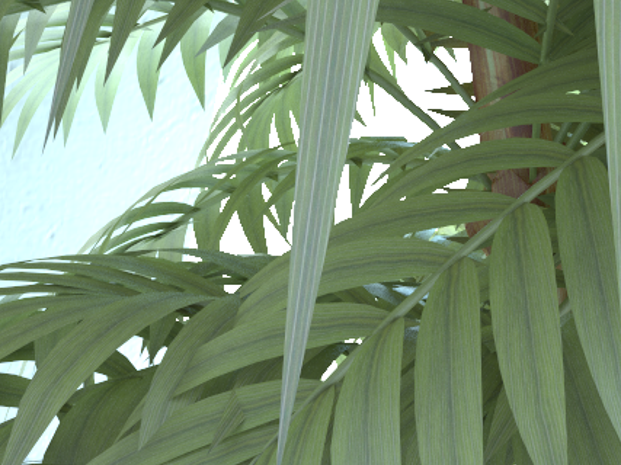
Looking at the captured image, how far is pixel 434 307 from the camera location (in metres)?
0.31

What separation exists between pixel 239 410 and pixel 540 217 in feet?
0.29

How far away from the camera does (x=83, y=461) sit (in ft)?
1.32

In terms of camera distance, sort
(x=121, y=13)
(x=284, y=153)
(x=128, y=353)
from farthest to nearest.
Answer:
1. (x=128, y=353)
2. (x=284, y=153)
3. (x=121, y=13)

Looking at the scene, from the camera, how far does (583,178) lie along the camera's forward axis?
1.09 feet

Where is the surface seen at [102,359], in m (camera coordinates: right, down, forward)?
(-0.05, 0.03, 0.32)

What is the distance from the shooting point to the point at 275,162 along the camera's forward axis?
1.80ft

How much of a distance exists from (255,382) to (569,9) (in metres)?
0.17

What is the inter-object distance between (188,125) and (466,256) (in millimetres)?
1170

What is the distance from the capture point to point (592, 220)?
32cm

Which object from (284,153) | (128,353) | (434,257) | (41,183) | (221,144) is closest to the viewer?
(434,257)

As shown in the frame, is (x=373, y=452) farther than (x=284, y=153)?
No

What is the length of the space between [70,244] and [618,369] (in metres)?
1.29

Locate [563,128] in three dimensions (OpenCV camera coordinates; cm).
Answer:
(10, -4, 49)

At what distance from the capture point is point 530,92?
14.9 inches

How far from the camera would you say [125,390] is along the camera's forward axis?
0.42m

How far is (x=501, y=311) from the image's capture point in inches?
11.7

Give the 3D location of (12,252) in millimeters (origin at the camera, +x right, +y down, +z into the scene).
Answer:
(-343, 23, 1524)

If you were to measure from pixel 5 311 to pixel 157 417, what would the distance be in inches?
2.1

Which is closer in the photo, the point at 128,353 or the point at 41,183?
the point at 41,183

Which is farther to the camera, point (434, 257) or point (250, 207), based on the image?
point (250, 207)

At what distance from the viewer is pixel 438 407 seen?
28 cm

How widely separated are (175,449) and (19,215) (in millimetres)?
1218
